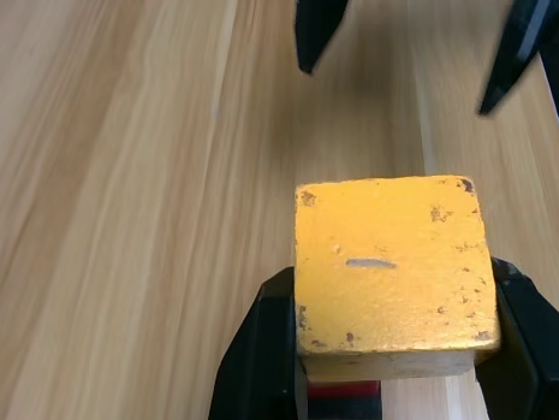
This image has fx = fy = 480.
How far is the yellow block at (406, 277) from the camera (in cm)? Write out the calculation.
Real size ≈ 4.3 cm
Edges: (295, 284), (490, 272)
Size in pixels = sqrt((490 - 295)^2 + (284 - 272)^2) = 195 px
Distance = focal length * real size / size in pixels = 480 * 4.3 / 195 = 10.6 cm
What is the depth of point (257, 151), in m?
0.315
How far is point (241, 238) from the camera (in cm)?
28.4
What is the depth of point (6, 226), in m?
0.289
